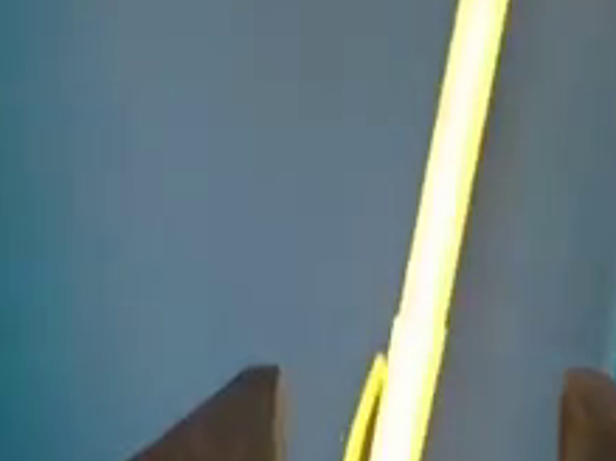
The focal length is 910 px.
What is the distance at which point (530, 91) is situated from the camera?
7.55 inches

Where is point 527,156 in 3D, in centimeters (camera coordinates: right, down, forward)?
(4.7, -1.6, 19.5)

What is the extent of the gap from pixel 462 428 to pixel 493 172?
6.2 cm

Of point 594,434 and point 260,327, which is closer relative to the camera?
point 594,434

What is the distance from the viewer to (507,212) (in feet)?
0.653

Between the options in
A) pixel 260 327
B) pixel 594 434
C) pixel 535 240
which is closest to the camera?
pixel 594 434

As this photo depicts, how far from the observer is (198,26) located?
0.204 meters

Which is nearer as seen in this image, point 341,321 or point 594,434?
point 594,434

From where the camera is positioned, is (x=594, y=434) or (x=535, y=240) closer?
(x=594, y=434)

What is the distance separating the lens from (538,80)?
0.191 meters

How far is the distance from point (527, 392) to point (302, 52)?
9.2 centimetres

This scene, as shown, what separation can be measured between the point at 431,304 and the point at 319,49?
0.061 meters

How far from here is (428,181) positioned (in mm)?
196

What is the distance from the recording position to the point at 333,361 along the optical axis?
217 mm

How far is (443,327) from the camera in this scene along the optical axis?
0.674 feet

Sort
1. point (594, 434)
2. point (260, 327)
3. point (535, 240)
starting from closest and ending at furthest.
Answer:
point (594, 434) → point (535, 240) → point (260, 327)

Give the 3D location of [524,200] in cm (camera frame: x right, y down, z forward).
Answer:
(4.7, -0.6, 19.8)

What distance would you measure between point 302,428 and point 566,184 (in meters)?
0.087

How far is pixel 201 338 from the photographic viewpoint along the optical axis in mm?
224

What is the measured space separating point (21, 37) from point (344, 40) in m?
0.075

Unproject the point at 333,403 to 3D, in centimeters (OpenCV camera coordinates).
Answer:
(0.7, 4.2, 22.0)

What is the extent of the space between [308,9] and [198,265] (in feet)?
0.212

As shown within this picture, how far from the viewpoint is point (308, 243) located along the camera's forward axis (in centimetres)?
21.1
